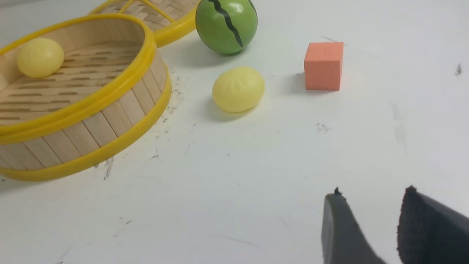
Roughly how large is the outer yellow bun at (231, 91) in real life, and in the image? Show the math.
Physical span ≈ 5.1 cm
Endpoints: (213, 98), (263, 81)
Apparent span = √((263 − 213)² + (98 − 81)²) = 53 px
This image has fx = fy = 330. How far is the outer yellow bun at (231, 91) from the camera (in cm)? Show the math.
Depth = focal length × physical span / apparent span = 330 × 5.1 / 53 = 31.8 cm
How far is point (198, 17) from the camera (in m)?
0.375
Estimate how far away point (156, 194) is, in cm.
28.3
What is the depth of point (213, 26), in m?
0.367
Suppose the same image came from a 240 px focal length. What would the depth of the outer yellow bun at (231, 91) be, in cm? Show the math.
Depth = focal length × physical span / apparent span = 240 × 5.1 / 53 = 23.1 cm
